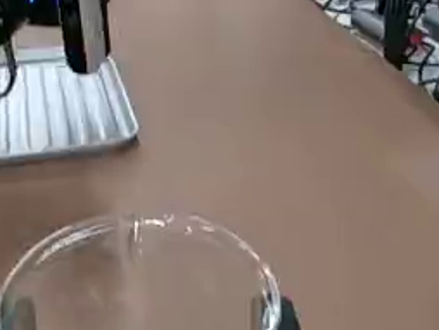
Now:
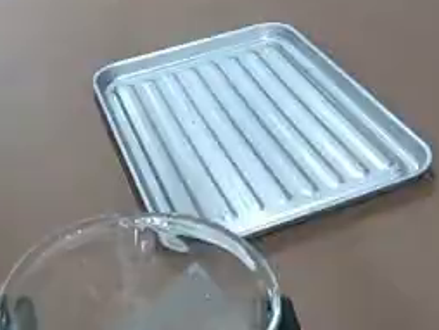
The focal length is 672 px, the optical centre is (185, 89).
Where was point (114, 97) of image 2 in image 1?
out of view
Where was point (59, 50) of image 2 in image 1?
out of view
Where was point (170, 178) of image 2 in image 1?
out of view
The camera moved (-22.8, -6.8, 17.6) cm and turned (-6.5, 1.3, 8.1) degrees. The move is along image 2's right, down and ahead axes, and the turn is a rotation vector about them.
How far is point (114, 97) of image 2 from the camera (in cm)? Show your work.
Same point in image 1: out of view, so can't triangulate
Depth ~ 58.9 cm
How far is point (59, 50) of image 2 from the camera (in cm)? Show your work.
Same point in image 1: out of view, so can't triangulate
Depth ~ 69.4 cm
